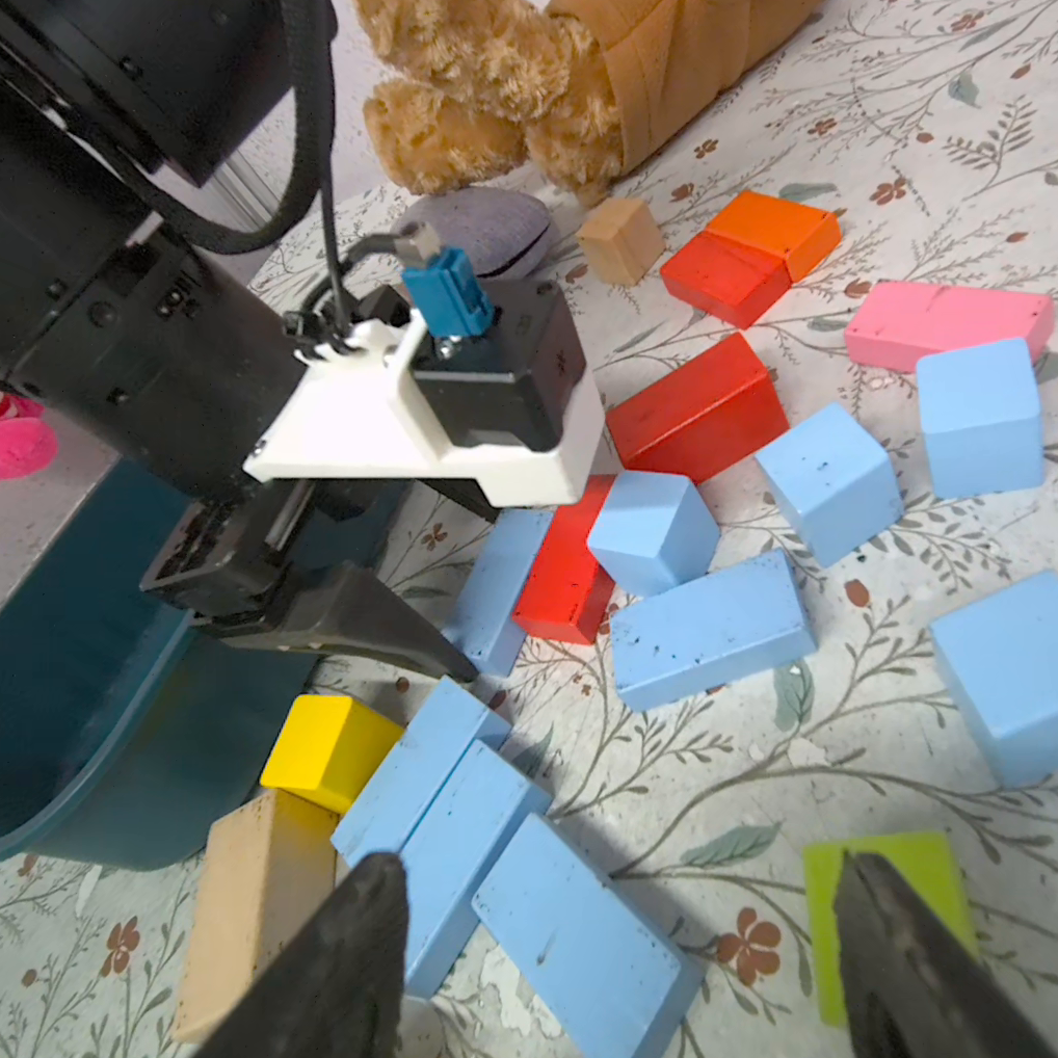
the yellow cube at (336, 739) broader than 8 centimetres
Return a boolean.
false

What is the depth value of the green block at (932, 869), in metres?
0.138 metres

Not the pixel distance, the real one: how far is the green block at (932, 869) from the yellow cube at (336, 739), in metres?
0.184 metres

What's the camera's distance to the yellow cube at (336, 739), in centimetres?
23.3 centimetres

